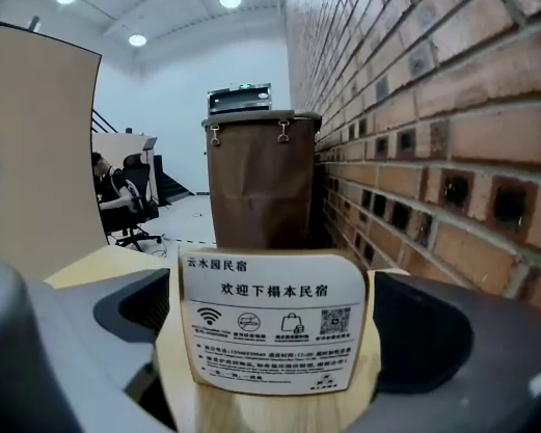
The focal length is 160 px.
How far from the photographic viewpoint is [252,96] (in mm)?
3358

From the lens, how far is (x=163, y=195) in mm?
3134

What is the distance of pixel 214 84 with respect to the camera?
3194mm

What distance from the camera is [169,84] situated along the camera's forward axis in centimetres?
313.6

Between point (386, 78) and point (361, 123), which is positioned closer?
point (386, 78)

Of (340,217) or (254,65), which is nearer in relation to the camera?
(340,217)

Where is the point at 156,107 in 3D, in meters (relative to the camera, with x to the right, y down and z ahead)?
(-3.444, -3.153, 3.373)

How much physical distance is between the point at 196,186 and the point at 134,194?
10.011 feet

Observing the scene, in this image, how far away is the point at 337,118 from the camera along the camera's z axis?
1.586 feet

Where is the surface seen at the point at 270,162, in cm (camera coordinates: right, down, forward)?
(0.0, -16.9, 47.0)

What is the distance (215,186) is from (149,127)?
5.283 meters

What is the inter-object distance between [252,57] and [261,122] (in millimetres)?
4572

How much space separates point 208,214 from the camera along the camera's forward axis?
272.3 centimetres

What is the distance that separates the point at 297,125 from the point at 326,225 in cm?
48.5

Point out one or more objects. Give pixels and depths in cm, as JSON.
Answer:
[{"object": "brown bin", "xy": [262, 179], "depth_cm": 48.7}]

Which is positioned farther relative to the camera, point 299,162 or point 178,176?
point 178,176

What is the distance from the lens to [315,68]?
2.195 feet

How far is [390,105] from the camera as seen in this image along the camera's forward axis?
20.3 centimetres
